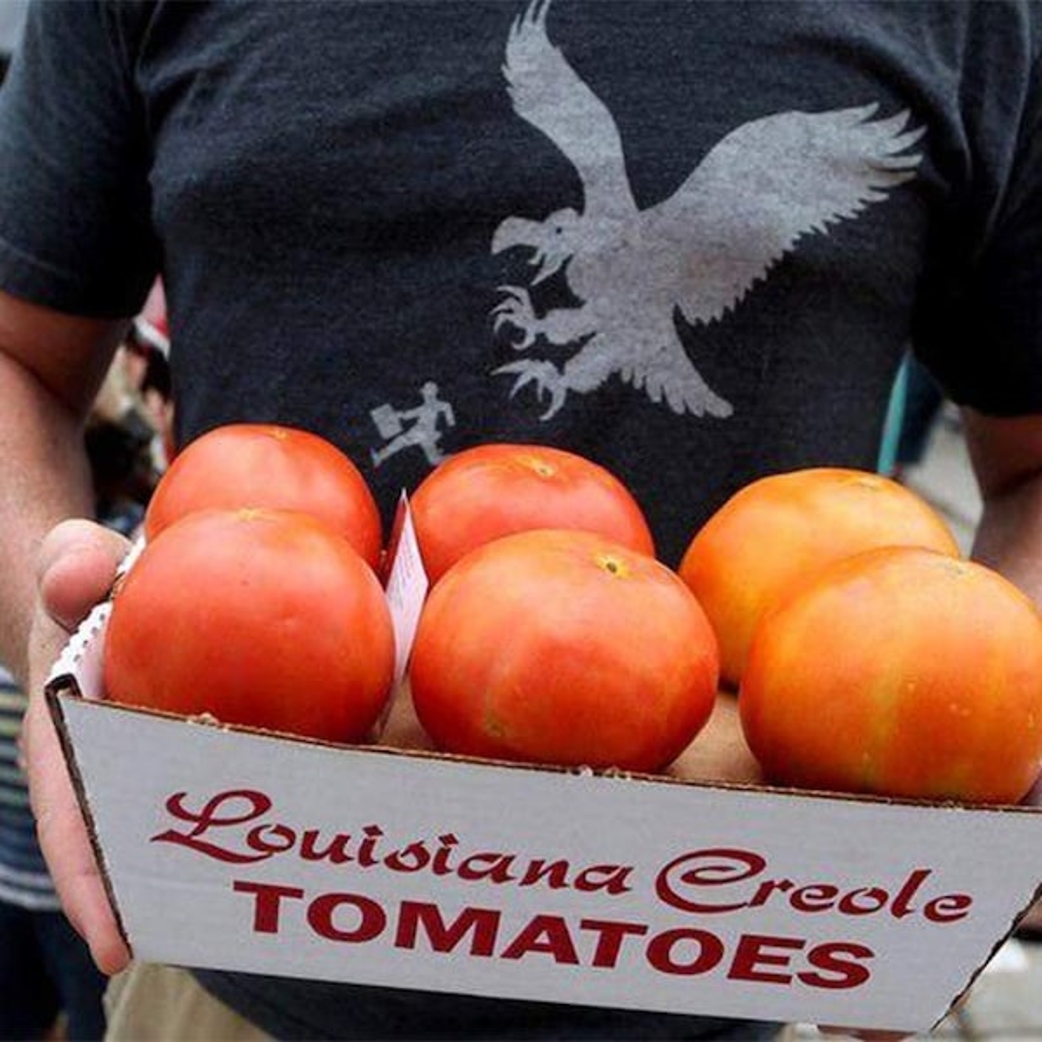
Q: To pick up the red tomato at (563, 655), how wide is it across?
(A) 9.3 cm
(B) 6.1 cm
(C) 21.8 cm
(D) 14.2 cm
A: A
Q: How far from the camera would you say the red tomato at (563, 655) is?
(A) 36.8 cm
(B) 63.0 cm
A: B
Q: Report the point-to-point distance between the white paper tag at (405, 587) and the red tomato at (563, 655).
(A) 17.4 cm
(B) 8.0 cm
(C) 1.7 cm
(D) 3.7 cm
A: B
